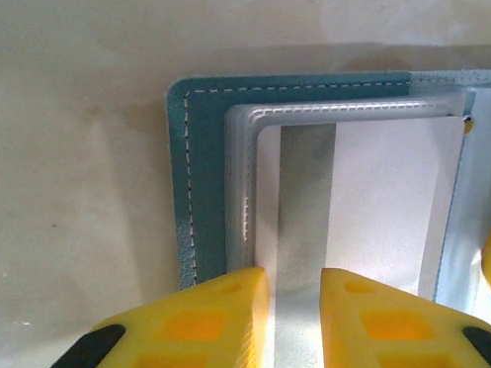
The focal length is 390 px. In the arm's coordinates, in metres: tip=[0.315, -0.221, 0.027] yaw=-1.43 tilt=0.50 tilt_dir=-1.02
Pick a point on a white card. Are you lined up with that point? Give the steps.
White card: pixel (394, 191)
Going straight down, the gripper lands at: (289, 283)
Offset right in the image ≈ 0.028 m
Offset up in the image ≈ 0.020 m
Image right, in the arm's axes = (cos(yaw), sin(yaw)) = (cos(-1.43), sin(-1.43)) = (0.140, -0.990)
Image up, in the arm's axes = (-sin(yaw), cos(yaw)) = (0.990, 0.140)
Move = offset right · image right + offset up · image up = 0.028 · (0.140, -0.990) + 0.020 · (0.990, 0.140) = (0.024, -0.025) m
Target = tip + move = (0.315, -0.221) + (0.024, -0.025) = (0.339, -0.246) m
Distance to move = √(0.024² + (-0.025)²) = 0.035 m
Lined up (within 0.02 m)? 0.035 ≥ 0.02, so no
